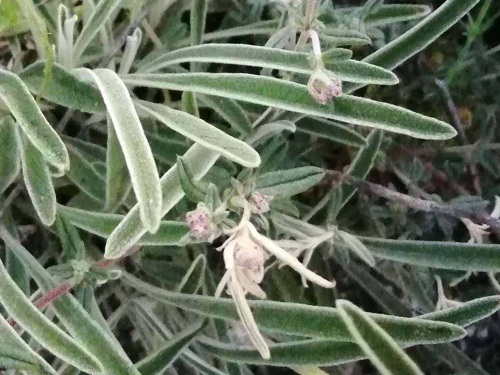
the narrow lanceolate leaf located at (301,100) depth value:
25.4 centimetres
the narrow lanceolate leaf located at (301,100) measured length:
7.5 centimetres
